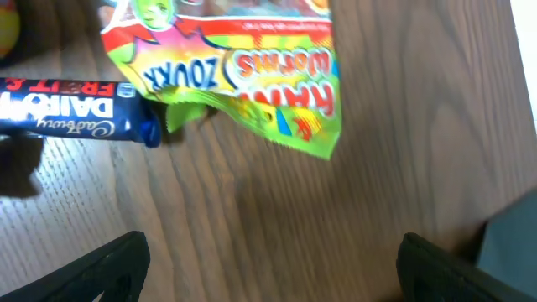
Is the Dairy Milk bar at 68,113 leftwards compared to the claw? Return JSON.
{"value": true}
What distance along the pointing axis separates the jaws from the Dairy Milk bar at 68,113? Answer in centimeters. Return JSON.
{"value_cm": 5.6}
